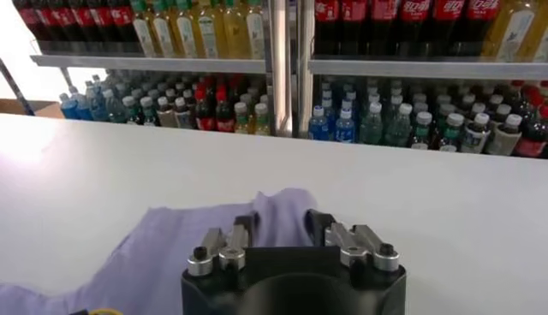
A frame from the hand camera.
What's the depth to point 8,73? In metres, please. Digits only.

1.0

Of the two, point 17,87 and point 50,86, which one is farther back?

point 50,86

Point 51,74 is how far from the camera? In metres, please. Digits only.

1.9

So how far is point 51,74 from point 50,86? In metres, please. Digits only.

0.1

